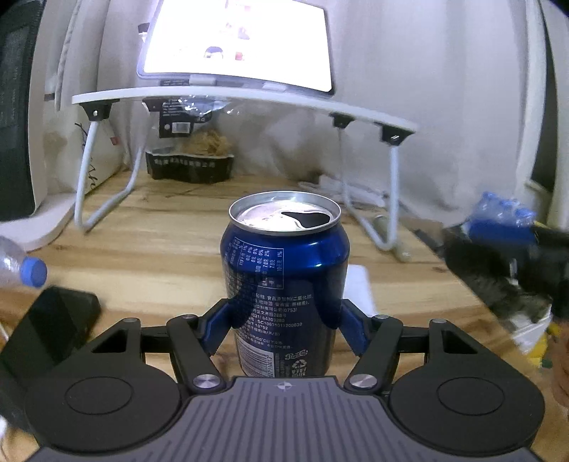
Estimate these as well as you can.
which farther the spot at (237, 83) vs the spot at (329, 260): The spot at (237, 83).
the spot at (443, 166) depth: 69 cm.
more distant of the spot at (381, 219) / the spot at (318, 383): The spot at (381, 219).
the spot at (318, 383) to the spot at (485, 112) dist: 97 cm.
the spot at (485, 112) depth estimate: 61 cm.
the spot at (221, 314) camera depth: 12 cm.
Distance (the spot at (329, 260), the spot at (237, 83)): 25 cm.
